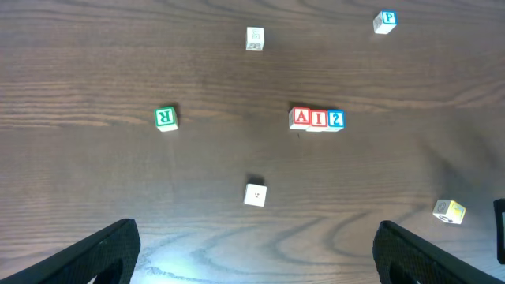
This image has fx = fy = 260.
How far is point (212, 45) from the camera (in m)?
0.472
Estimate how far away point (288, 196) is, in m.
0.433
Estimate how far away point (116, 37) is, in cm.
45.2
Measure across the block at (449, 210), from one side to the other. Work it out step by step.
Real span ≈ 4.2 cm
Opposite edges: (445, 222), (453, 200)
Apparent span = sqrt((453 - 445)^2 + (222 - 200)^2) = 23 px
